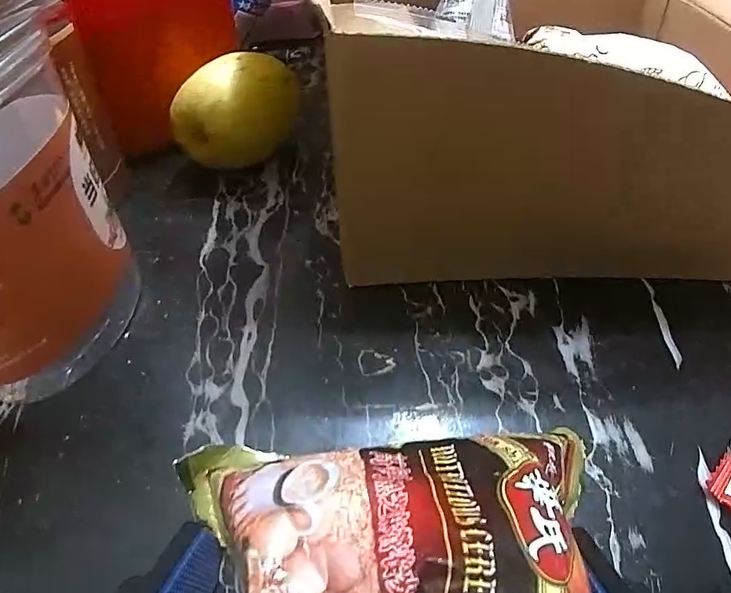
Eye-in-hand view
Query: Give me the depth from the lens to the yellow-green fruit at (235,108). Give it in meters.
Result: 0.180 m
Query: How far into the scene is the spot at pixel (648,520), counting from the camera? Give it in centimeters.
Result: 10.9 cm
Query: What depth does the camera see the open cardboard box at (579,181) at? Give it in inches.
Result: 5.0 in
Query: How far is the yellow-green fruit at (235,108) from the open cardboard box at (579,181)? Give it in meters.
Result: 0.131 m
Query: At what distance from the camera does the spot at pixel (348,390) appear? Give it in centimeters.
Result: 13.9 cm
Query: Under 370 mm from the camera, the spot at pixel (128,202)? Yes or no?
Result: Yes
